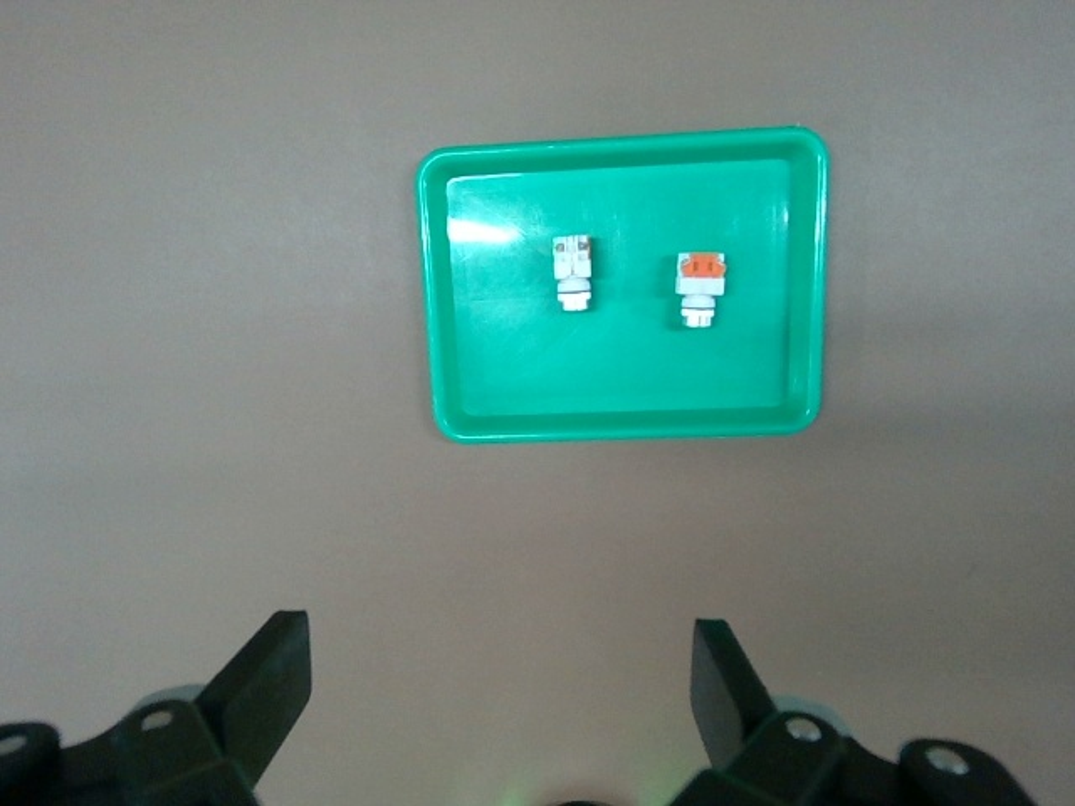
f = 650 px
1. The green tray width?
Options: 33.4 centimeters | 57.4 centimeters
33.4 centimeters
2. the depth at the green tray?
Options: 59.3 centimeters | 123.7 centimeters
59.3 centimeters
